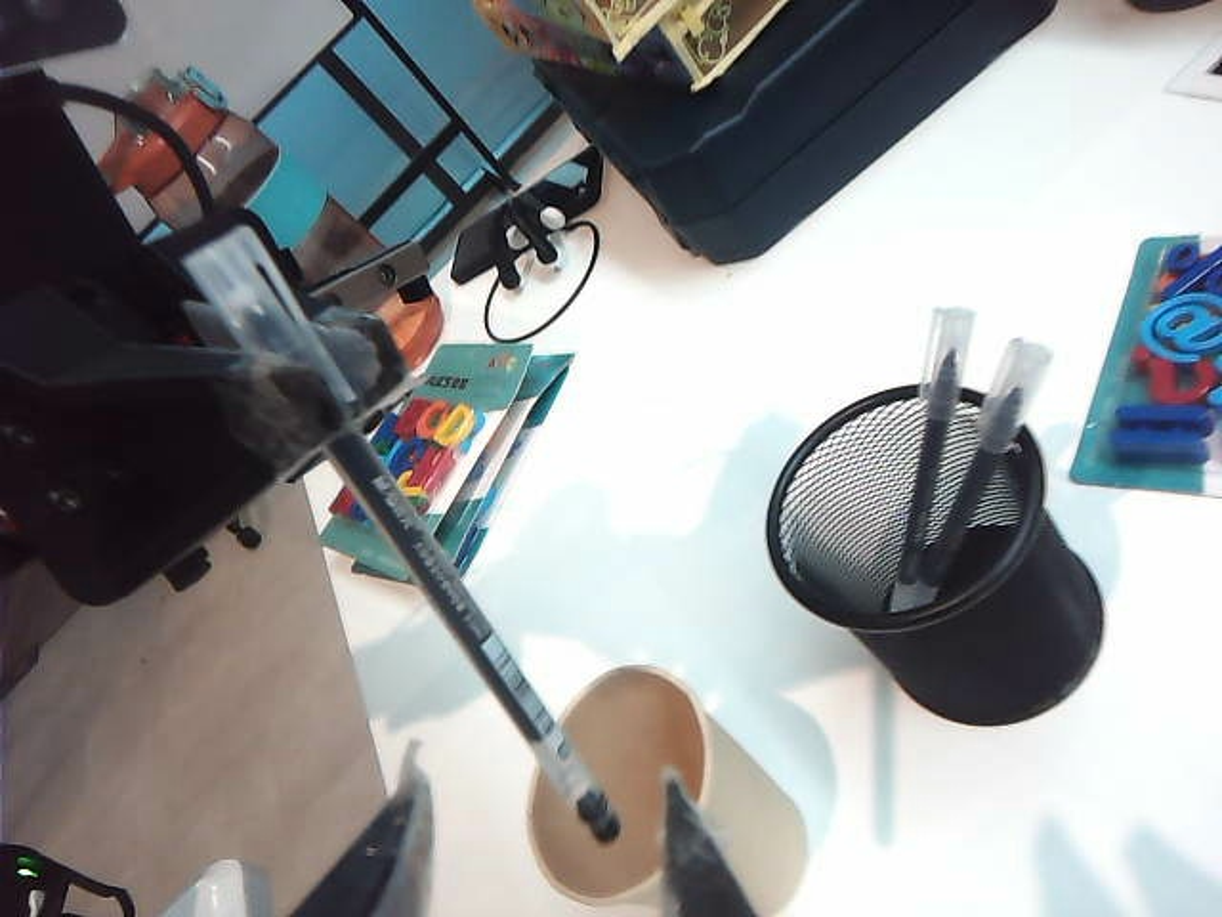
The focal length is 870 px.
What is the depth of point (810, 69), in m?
0.492
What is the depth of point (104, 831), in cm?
209.6
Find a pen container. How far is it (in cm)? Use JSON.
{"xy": [1003, 644], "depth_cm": 27.9}
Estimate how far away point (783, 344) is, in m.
0.499
